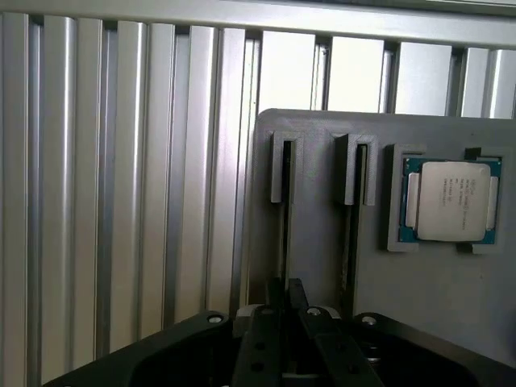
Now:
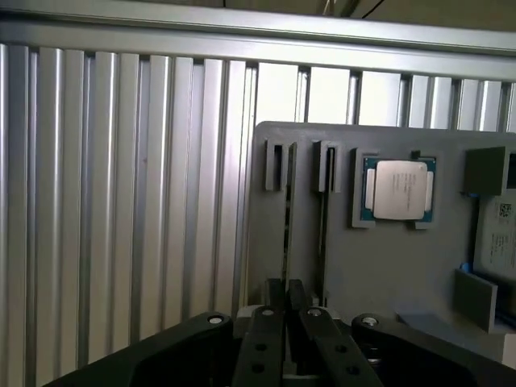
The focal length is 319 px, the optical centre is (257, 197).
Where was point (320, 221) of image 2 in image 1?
[344, 242]
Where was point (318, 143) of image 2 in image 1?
[344, 138]
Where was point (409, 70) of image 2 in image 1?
[463, 41]
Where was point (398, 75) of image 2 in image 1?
[448, 47]
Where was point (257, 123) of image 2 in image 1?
[260, 111]
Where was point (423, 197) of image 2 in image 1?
[484, 212]
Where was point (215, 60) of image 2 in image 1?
[205, 27]
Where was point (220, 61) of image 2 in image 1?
[211, 29]
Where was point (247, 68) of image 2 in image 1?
[247, 38]
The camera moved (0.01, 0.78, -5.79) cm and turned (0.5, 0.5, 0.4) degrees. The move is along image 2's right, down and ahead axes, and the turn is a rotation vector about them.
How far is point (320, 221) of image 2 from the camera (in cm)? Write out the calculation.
In image 1: (344, 242)
Lens distortion: small
Without the rotation = (344, 242) rotated by (-0.5, -0.5, -0.4) degrees = (341, 244)
Parallax in y = 244 - 221 = 23 px
Pixels from centre = 244 - 197 = 47 px
Depth = (focal length * move down - pixels from centre * move ahead) / parallax = (319 * 0.78 - 47 * (-5.79)) / 23 = (248.82 - (-272.13)) / 23 = 520.95 / 23 = 22.7 cm
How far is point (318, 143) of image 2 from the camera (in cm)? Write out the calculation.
In image 1: (344, 138)
Lens distortion: small
Without the rotation = (344, 138) rotated by (-0.5, -0.5, -0.4) degrees = (340, 140)
Parallax in x = 340 - 318 = 22 px
Pixels from centre = 340 - 257 = 83 px
Depth = (focal length * move right - pixels from centre * move ahead) / parallax = (319 * 0.01 - 83 * (-5.79)) / 22 = (3.19 - (-480.57)) / 22 = 483.76 / 22 = 22.0 cm
